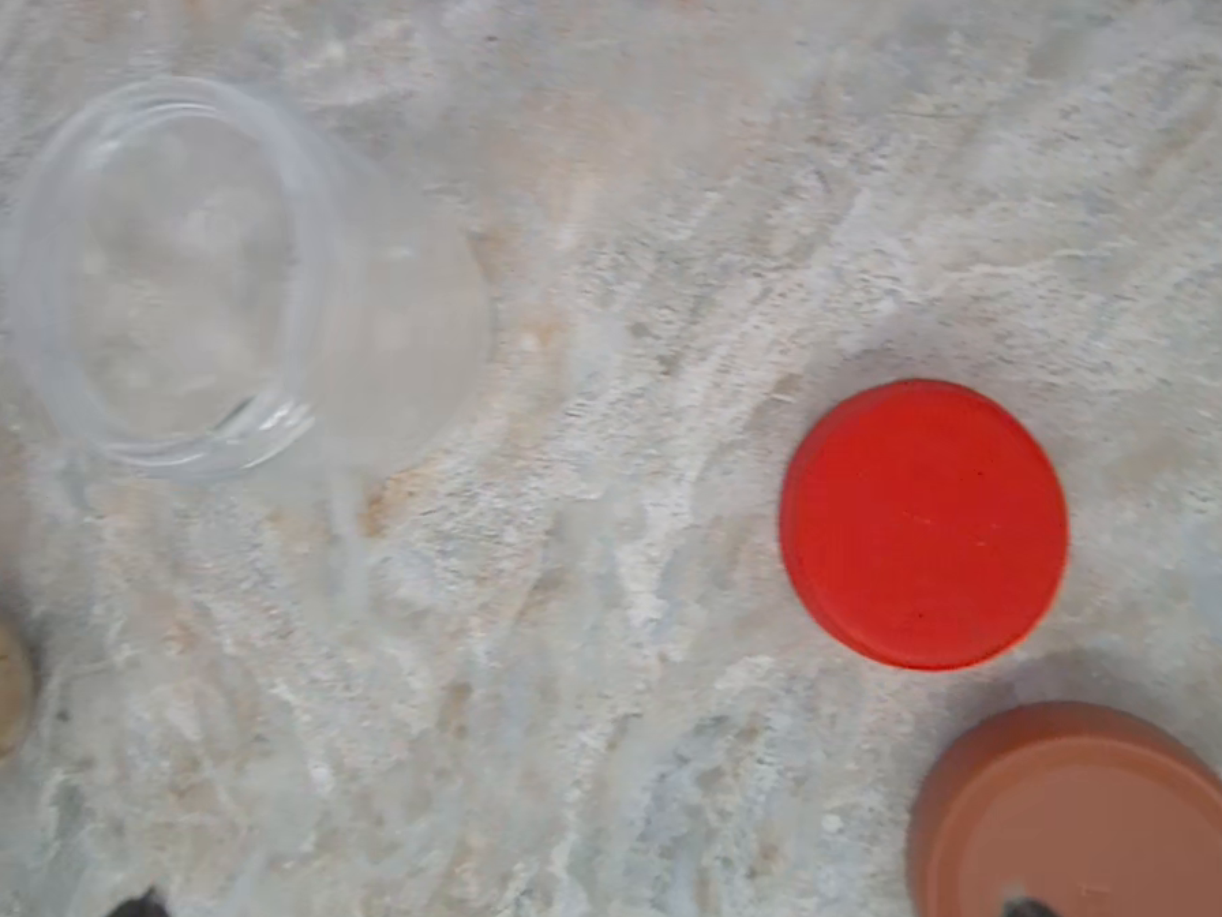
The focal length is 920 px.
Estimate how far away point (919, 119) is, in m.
0.258
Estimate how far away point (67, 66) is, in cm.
32.9
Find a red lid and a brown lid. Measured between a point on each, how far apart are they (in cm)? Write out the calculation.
Red lid: pixel (919, 502), depth ≈ 22.6 cm
Brown lid: pixel (1065, 804), depth ≈ 22.4 cm
Difference in the image plane ≈ 7.7 cm
Depth difference = 22.6 - 22.4 = 0.2 cm
Straight-line distance = sqrt(difference in the image plane^2 + depth difference^2) = sqrt(7.7^2 + 0.2^2) = 7.7 cm
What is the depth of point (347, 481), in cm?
29.5
